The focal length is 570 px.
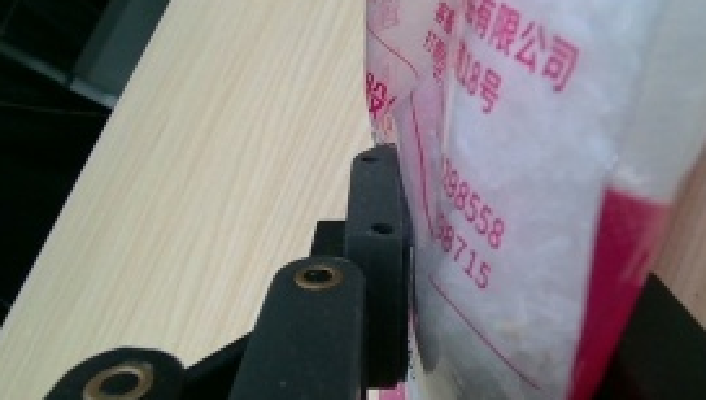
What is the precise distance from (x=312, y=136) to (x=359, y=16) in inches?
2.62

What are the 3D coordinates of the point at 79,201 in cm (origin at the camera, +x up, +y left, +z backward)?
(-0.1, 21.4, -46.0)

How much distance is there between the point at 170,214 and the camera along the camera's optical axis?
0.348 meters

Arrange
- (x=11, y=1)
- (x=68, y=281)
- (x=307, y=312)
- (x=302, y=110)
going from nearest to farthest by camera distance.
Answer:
(x=307, y=312)
(x=302, y=110)
(x=68, y=281)
(x=11, y=1)

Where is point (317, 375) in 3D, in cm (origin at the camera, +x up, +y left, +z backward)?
(-1.8, 0.4, -5.9)

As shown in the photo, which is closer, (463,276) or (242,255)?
(463,276)

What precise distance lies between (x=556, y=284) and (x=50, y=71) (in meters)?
1.664

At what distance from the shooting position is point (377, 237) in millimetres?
85

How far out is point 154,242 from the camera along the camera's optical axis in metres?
0.348

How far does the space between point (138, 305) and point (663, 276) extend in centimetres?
28.2

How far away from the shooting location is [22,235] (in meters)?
1.638

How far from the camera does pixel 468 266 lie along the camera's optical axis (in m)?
0.062

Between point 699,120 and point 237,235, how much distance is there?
26.1 centimetres

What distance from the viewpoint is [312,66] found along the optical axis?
0.981 ft

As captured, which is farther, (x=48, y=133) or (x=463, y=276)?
(x=48, y=133)

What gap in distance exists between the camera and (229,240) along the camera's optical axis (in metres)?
0.292

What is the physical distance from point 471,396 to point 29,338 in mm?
440

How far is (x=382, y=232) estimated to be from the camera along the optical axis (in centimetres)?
8.8

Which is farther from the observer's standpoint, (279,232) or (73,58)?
(73,58)

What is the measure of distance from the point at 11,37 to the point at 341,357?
5.414 ft

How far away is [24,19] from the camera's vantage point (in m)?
1.454

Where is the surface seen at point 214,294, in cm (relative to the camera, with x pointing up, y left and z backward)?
(-4.7, 6.8, -28.4)

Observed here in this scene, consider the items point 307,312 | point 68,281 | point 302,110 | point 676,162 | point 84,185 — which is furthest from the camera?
point 84,185
